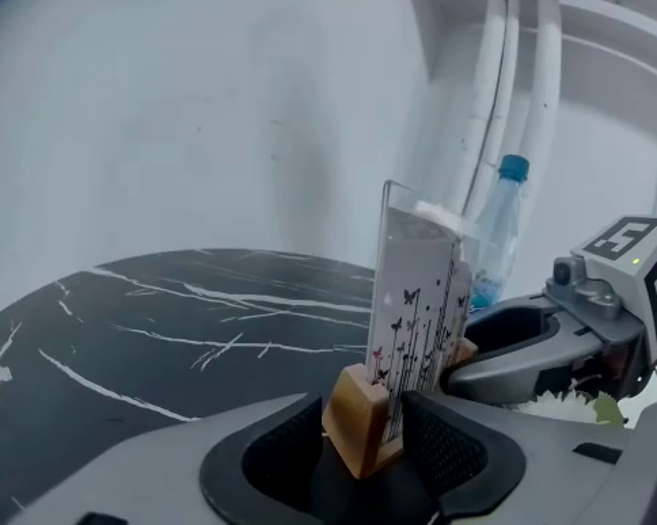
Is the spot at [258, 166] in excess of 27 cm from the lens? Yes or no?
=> Yes.
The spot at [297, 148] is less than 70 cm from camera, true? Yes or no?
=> Yes.
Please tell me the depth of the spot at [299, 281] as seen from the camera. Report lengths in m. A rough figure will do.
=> The camera is 0.33 m from the spot at [299, 281].
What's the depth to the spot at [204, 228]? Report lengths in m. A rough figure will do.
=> Roughly 0.39 m from the viewpoint.
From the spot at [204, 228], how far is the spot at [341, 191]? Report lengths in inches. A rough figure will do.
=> 15 in or so.
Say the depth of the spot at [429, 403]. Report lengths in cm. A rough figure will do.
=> Its depth is about 6 cm.
